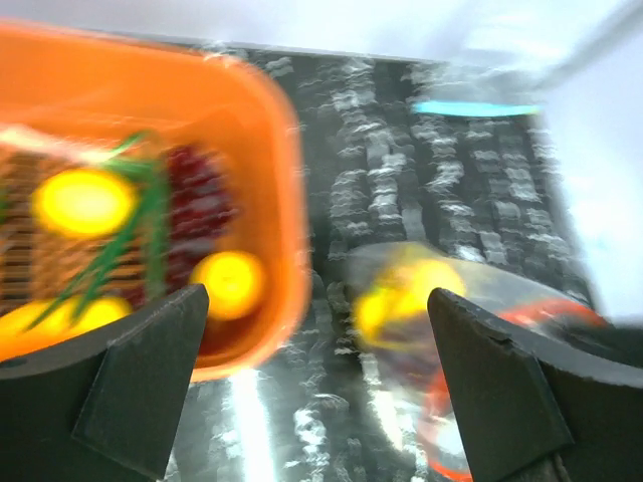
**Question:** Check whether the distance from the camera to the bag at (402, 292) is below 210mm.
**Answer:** no

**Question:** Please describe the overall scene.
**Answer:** An orange basket holding yellow items, dark red round items and green stalks stands on a dark surface with light markings. To its right lies a clear plastic bag with yellow contents and orange-red accents. Two dark gripper fingers extend into the view from the lower edge.

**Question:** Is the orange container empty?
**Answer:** No, it is not.

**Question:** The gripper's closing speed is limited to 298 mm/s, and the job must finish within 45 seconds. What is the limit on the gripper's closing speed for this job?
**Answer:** The gripper's closing speed is limited to 298 mm/s.

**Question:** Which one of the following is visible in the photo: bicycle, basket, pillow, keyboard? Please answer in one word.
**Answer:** Basket

